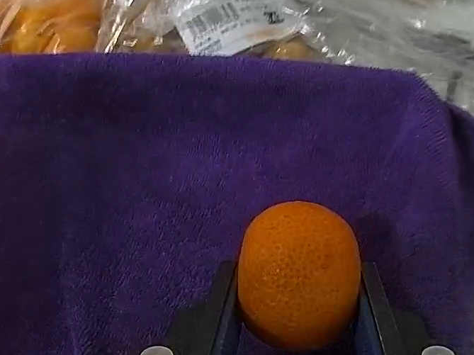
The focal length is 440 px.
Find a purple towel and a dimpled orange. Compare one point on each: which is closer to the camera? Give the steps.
Purple towel: at (38, 217), depth ≈ 16.2 cm
Dimpled orange: at (297, 264), depth ≈ 9.7 cm
Comparison: 9.7 < 16.2
Answer: dimpled orange
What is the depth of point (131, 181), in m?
0.17
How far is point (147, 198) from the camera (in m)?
0.17
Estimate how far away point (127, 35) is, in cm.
19.2
